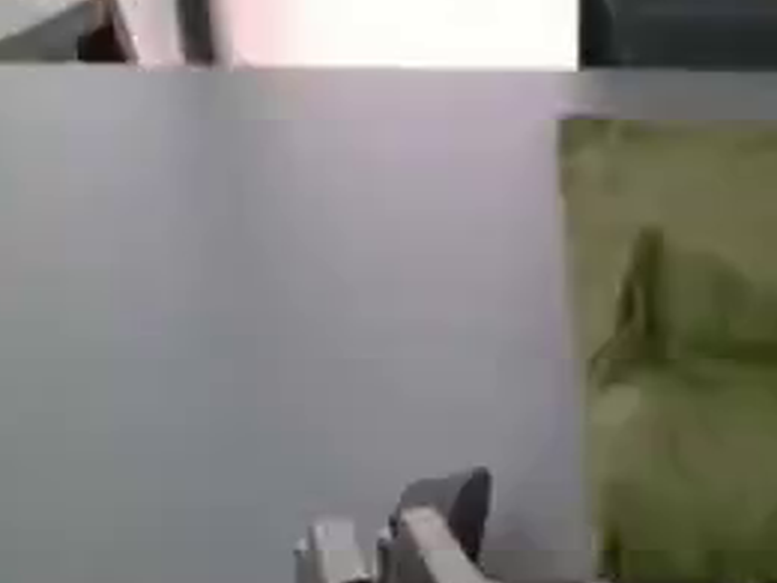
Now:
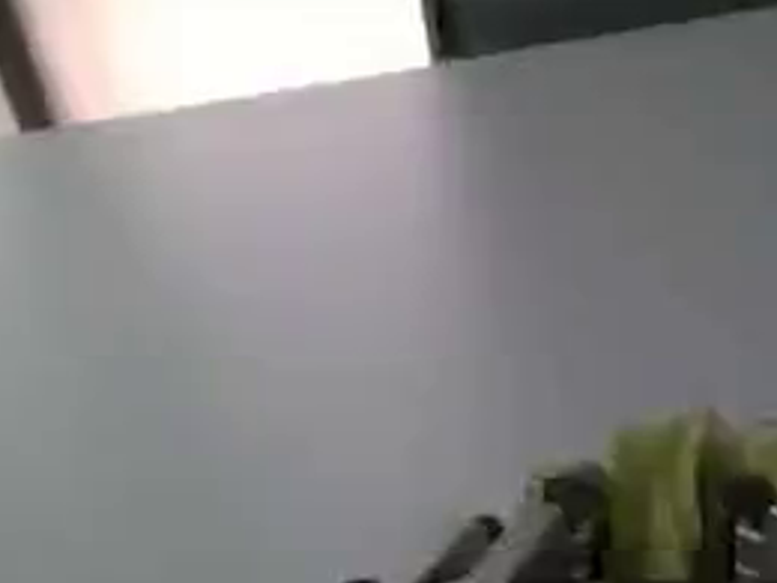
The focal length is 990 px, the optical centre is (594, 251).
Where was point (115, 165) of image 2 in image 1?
[183, 111]
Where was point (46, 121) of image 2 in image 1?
[209, 64]
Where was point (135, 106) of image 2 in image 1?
[294, 64]
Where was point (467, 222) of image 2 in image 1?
[509, 246]
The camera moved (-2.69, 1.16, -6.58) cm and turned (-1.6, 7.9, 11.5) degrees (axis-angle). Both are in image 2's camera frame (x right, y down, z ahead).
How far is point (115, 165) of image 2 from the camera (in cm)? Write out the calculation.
Match in image 1: (183, 111)
Lens distortion: small
Without the rotation = (183, 111) rotated by (1.6, -7.9, -11.5) degrees = (-14, 177)
Parallax in x = -14 - 115 = -129 px
Pixels from centre = -14 - 594 = -608 px
Depth = (focal length * move right - pixels from centre * move ahead) / parallax = (990 * (-2.69) - (-608) * (-6.58)) / (-129) = (-2663.1 - 4000.64) / (-129) = -6663.74 / (-129) = 51.7 cm
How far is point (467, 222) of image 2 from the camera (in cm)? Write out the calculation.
Match in image 1: (509, 246)
Lens distortion: small
Without the rotation = (509, 246) rotated by (1.6, -7.9, -11.5) degrees = (368, 249)
Parallax in x = 368 - 467 = -99 px
Pixels from centre = 368 - 594 = -226 px
Depth = (focal length * move right - pixels from centre * move ahead) / parallax = (990 * (-2.69) - (-226) * (-6.58)) / (-99) = (-2663.1 - 1487.08) / (-99) = -4150.18 / (-99) = 41.9 cm
